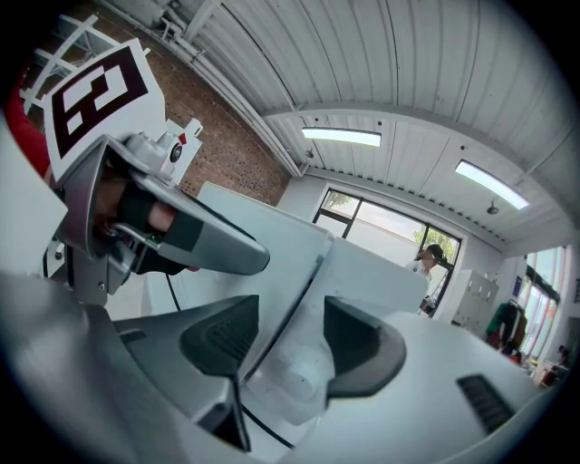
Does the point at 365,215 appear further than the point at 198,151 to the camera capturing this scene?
Yes

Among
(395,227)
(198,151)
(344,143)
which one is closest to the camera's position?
(198,151)

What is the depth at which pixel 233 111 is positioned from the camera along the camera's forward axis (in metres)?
1.876

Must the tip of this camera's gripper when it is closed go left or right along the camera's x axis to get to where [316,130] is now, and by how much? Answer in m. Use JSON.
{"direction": "right", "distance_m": 0.410}

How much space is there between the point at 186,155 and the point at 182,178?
71.6cm

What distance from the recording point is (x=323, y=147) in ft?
8.314

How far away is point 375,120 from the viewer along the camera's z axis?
1.373 meters

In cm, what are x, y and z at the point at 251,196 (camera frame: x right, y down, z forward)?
(-84.8, -73.3, 302.3)

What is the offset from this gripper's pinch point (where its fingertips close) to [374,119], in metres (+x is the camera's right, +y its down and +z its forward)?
(1.171, -1.527, 1.263)

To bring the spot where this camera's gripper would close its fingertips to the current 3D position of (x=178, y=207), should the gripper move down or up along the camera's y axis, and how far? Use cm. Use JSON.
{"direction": "up", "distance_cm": 6.3}

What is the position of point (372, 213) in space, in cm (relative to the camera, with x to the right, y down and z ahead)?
(194.4, -34.1, 285.0)

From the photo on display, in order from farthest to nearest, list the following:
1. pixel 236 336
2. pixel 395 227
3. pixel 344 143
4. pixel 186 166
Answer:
1. pixel 395 227
2. pixel 344 143
3. pixel 186 166
4. pixel 236 336

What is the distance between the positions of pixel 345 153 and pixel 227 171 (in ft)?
7.632

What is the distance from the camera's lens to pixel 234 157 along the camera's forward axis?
7.621 ft

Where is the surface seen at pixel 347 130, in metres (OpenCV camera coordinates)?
(0.753, -1.255, 1.446)

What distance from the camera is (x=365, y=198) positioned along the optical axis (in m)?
2.994

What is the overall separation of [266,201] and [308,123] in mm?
2030

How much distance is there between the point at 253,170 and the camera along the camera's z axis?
2773mm

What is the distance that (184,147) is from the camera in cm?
120.7

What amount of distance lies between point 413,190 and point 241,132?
3.562 m

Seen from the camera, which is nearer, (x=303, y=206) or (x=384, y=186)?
(x=384, y=186)

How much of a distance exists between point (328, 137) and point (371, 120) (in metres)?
0.660

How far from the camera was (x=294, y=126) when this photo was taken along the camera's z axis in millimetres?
2283

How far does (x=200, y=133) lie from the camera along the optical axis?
5.541ft

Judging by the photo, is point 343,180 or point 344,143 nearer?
point 344,143

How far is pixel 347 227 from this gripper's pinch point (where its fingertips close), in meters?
3.263

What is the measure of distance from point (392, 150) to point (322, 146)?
1361 millimetres
